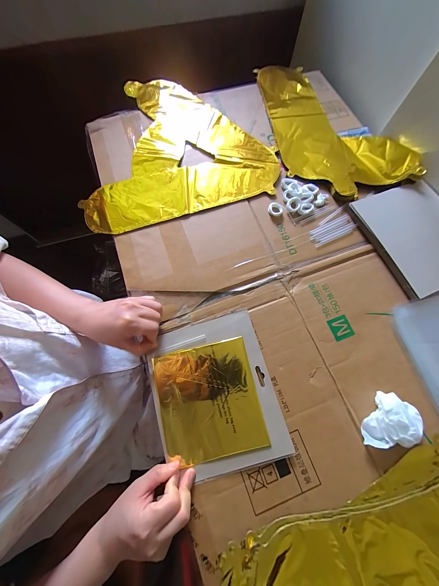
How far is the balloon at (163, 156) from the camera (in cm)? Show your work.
Edges: (91, 195), (274, 193)
Real size ≈ 38.2 cm
Size in the image = √((274 - 91)² + (195 - 193)²) = 183 px
Focal length ≈ 210 px
Depth = focal length × real size / size in the image = 210 × 38.2 / 183 = 43.8 cm
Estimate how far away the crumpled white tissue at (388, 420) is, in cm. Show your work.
Edges: (360, 427), (423, 427)
Real size ≈ 8.2 cm
Size in the image = 423 - 360 = 63 px
Depth = focal length × real size / size in the image = 210 × 8.2 / 63 = 27.3 cm
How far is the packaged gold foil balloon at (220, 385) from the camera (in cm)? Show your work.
Edges: (192, 324), (234, 471)
Real size ≈ 21.4 cm
Size in the image = √((234 - 192)² + (471 - 324)²) = 153 px
Depth = focal length × real size / size in the image = 210 × 21.4 / 153 = 29.4 cm
